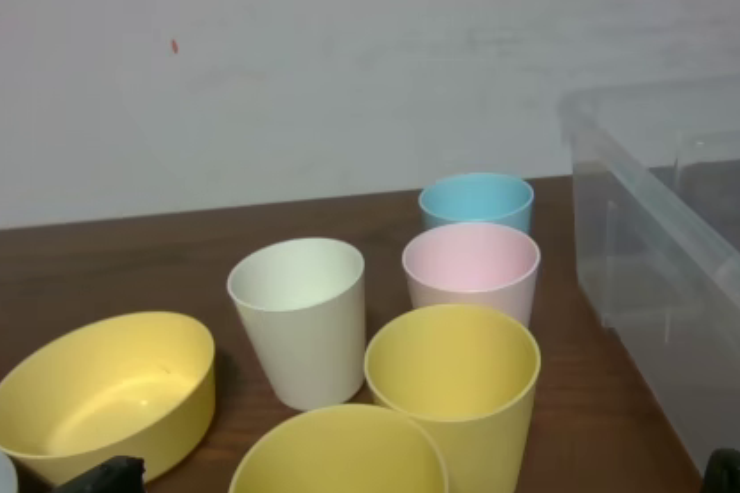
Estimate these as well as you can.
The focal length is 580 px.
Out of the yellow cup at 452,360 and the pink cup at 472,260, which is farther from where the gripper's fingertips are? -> the pink cup
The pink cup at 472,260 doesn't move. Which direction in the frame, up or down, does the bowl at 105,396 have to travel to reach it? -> up
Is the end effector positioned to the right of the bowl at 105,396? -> yep
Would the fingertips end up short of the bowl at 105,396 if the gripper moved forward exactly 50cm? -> nope
